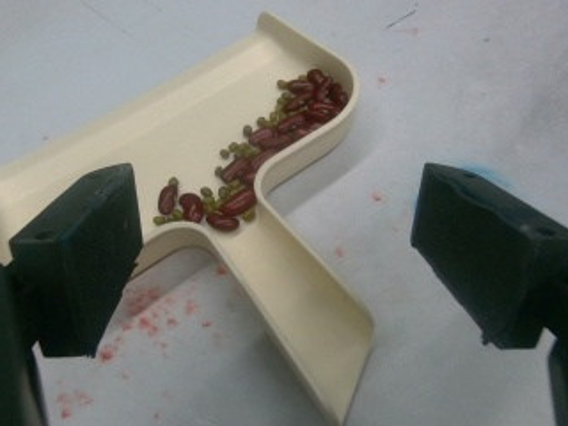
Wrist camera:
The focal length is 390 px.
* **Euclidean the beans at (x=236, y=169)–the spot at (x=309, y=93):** 5.4 centimeters
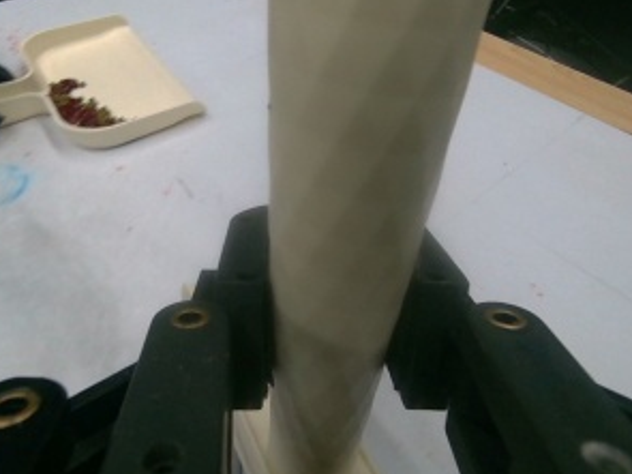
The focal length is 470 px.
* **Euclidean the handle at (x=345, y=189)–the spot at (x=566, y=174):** 32.1 centimeters
